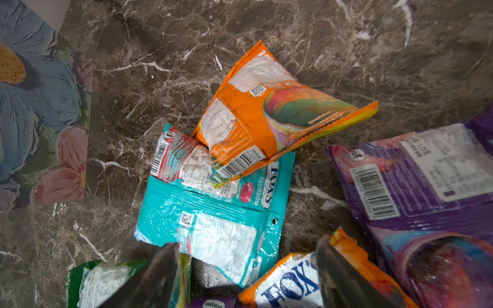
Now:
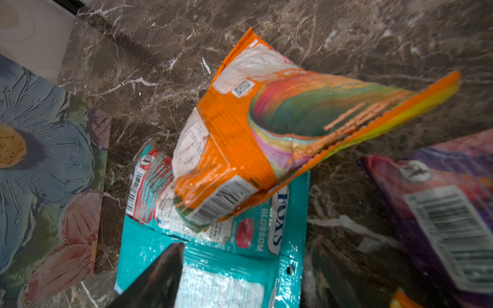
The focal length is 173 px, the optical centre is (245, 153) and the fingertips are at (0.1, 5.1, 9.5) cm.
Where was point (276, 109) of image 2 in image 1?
[281, 108]
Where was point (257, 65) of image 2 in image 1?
[266, 73]
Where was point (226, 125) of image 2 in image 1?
[248, 114]
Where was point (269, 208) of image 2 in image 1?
[264, 176]
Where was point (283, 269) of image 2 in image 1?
[270, 219]
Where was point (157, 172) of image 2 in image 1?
[179, 144]
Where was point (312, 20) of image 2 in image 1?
[307, 43]
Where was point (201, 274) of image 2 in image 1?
[212, 218]
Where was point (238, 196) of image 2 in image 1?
[252, 160]
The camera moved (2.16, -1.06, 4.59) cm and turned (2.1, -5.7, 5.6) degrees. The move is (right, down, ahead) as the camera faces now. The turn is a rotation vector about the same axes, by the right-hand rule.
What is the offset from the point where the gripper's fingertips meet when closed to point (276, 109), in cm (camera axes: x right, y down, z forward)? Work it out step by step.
Same point in image 1: (281, 108)
Lens distortion: small
Without the rotation = (281, 108) rotated by (-2.1, 5.7, -5.6) degrees = (295, 109)
Disparity in x = 295 - 276 = 19 px
Pixels from centre = 295 - 245 = 50 px
Depth = (focal length * move right - pixels from centre * move ahead) / disparity = (173 * 2.16 - 50 * 4.59) / 19 = (373.68 - 229.5) / 19 = 144.18 / 19 = 7.6 cm
Right of the camera = (x - centre x) * depth / focal length = (276 - 245) * 7.6 / 173 = 1.4 cm
Down from the camera = (y - centre y) * depth / focal length = (109 - 153) * 7.6 / 173 = -1.9 cm
Offset = (right, down, depth) - fingertips = (1.4, -1.9, 7.6) - (0.1, 5.1, 9.5) = (1.3, -7.0, -1.9) cm
Between the fingers? no
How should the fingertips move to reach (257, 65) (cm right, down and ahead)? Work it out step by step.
Same point in image 1: (266, 73)
Lens distortion: small
Without the rotation = (266, 73) rotated by (-2.1, 5.7, -5.6) degrees = (276, 77)
Disparity in x = 276 - 257 = 19 px
Pixels from centre = 276 - 245 = 31 px
Depth = (focal length * move right - pixels from centre * move ahead) / disparity = (173 * 2.16 - 31 * 4.59) / 19 = (373.68 - 142.29) / 19 = 231.39 / 19 = 12.2 cm
Right of the camera: about 0.9 cm
Down from the camera: about -5.8 cm
Offset = (right, down, depth) - fingertips = (0.9, -5.8, 12.2) - (0.1, 5.1, 9.5) = (0.8, -10.9, 2.7) cm
Between the fingers? no
